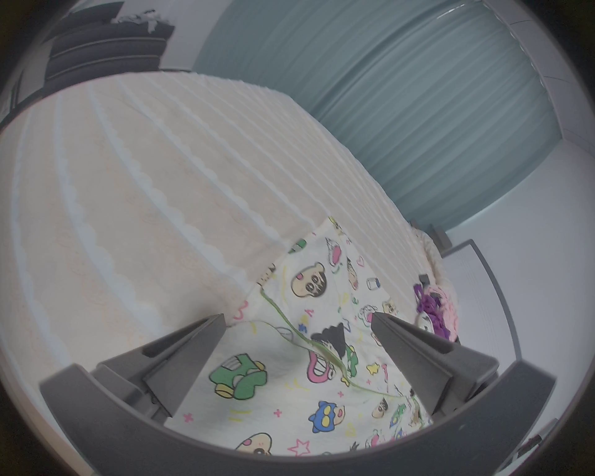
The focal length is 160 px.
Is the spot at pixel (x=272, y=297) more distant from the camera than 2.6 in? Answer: Yes
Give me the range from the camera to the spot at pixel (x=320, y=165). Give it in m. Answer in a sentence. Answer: The distance between the lens and the spot at pixel (x=320, y=165) is 0.463 m.
